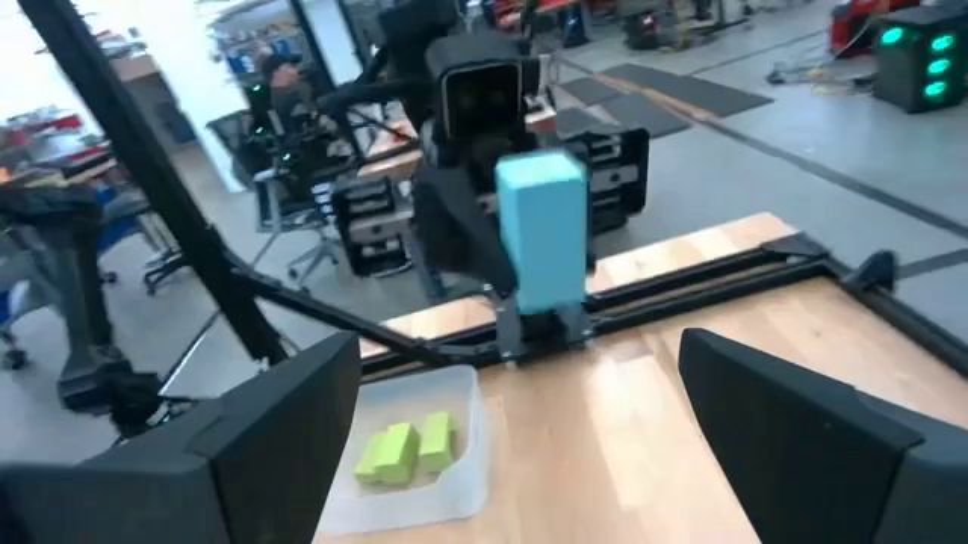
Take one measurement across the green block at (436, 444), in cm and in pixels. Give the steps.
Real size ≈ 6.4 cm
Edges: (434, 470), (440, 411)
Size in pixels = sqrt((440 - 434)^2 + (470 - 411)^2) = 59 px
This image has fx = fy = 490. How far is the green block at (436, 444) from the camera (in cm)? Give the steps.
Distance = focal length * real size / size in pixels = 490 * 6.4 / 59 = 53.2 cm
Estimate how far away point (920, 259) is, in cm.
177.9
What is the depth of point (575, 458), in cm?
49.4
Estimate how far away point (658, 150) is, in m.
3.378
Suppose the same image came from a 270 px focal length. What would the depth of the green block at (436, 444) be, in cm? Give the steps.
Distance = focal length * real size / size in pixels = 270 * 6.4 / 59 = 29.3 cm
